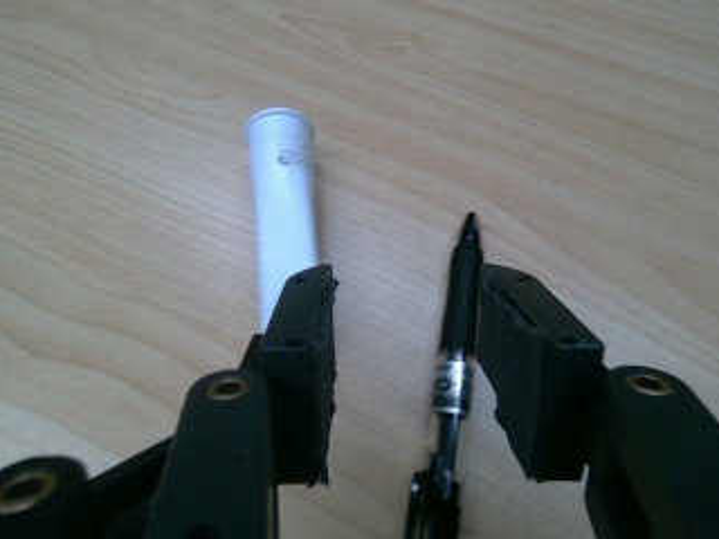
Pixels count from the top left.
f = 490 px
In camera coordinates, the black pen at pixel (459, 337) has a depth of 6.2in.
Relative to the camera, the surface at (234, 28) sits at a depth of 9.4in.
The image puts the surface at (520, 72) at a depth of 8.7in.
From where the picture was taken, the surface at (612, 385) is about 2.7in away.
The range from the camera to the surface at (481, 405) is 5.9in.
